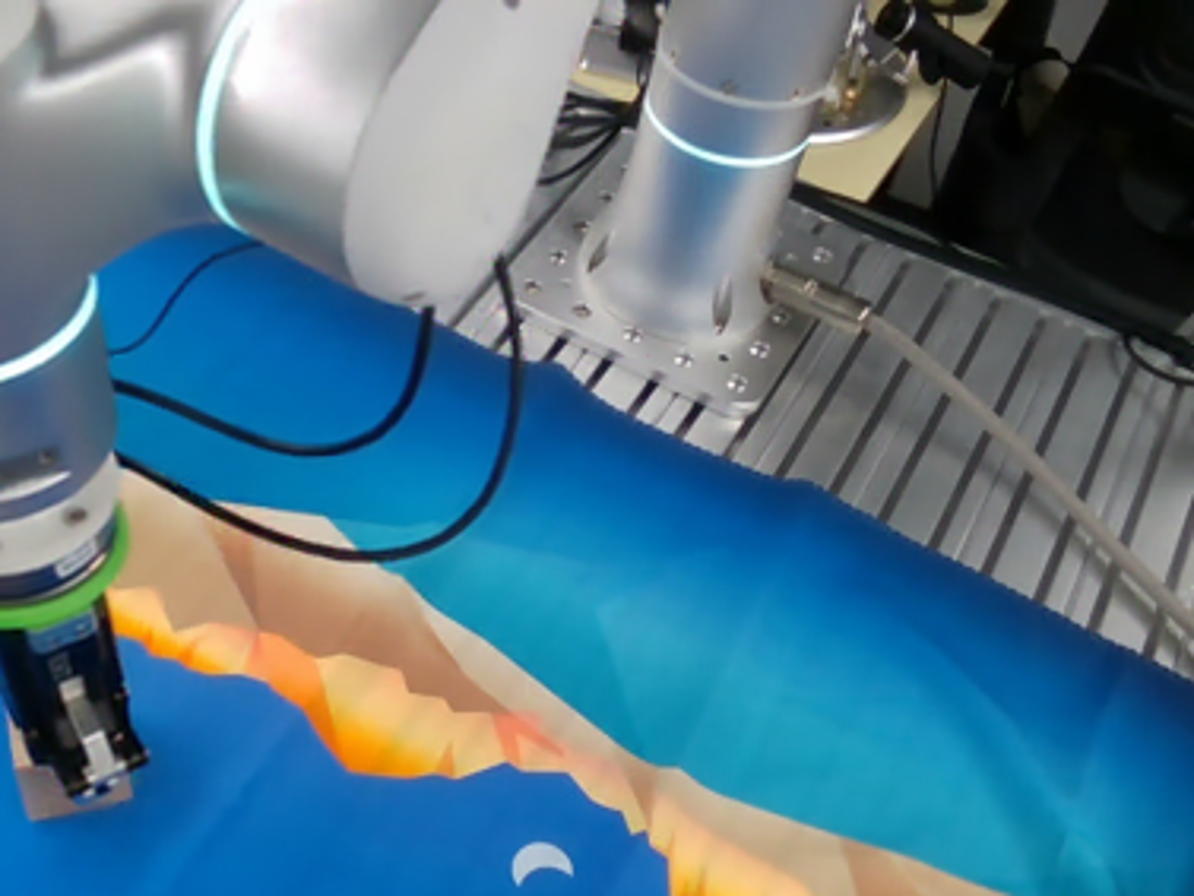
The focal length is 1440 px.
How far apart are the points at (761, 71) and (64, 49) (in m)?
0.64
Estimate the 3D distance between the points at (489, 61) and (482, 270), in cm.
7.7
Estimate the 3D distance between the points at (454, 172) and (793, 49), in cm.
58.4
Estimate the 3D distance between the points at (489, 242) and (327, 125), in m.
0.07
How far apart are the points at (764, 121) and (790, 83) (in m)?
0.03
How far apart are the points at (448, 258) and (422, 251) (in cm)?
1.3
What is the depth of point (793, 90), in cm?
97.5
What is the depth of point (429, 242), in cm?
46.2
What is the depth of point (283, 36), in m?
0.46
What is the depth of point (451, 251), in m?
0.47
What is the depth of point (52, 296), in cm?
48.2
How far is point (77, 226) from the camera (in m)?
0.49
